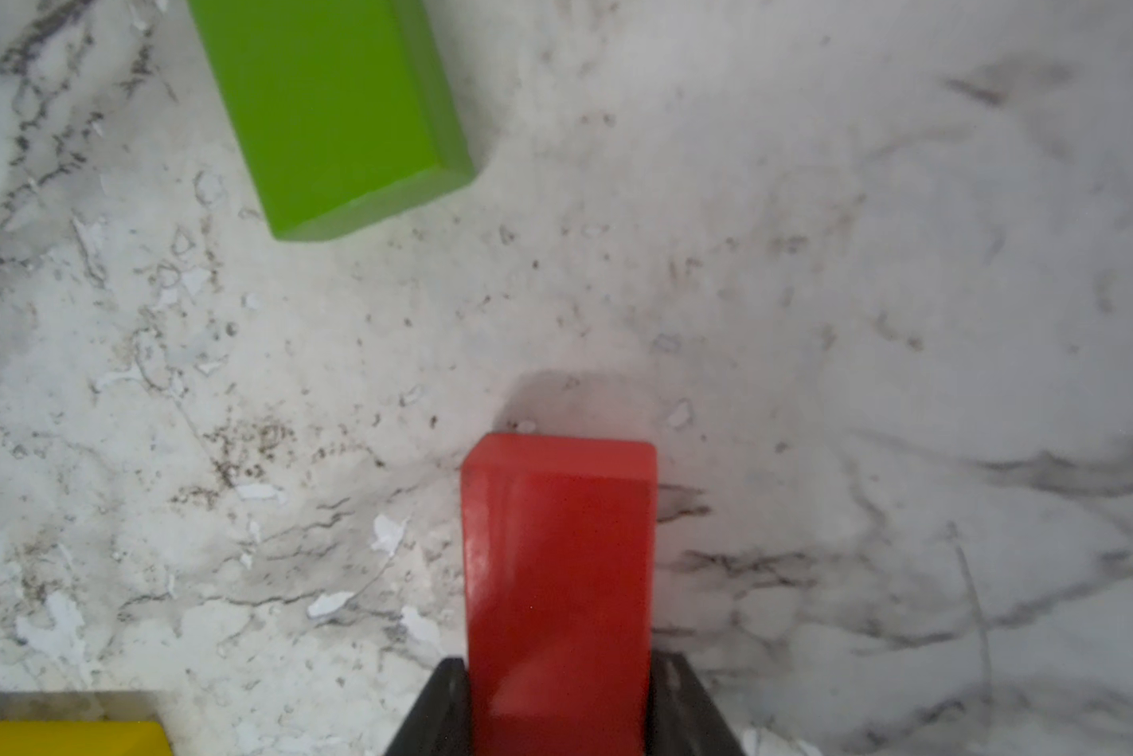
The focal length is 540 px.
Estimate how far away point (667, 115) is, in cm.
7.8
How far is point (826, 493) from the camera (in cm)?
8.5
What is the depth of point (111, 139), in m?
0.098
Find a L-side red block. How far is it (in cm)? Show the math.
Location: (556, 497)
Endpoints: (467, 629), (650, 636)
Size in pixels = √((650 − 467)² + (636 − 629)²) = 183 px
True size ≈ 2.7 cm
Depth = focal length × true size / size in pixels = 540 × 2.7 / 183 = 8.0 cm
